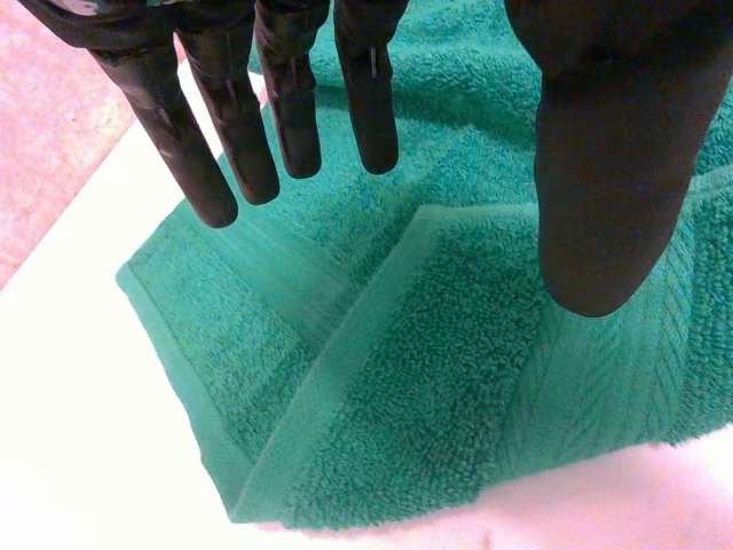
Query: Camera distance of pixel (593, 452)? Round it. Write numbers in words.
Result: five inches
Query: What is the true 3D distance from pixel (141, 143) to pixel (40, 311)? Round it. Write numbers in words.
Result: nine inches
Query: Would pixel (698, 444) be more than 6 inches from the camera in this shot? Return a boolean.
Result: false
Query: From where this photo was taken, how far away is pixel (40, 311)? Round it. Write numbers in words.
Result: seventeen inches
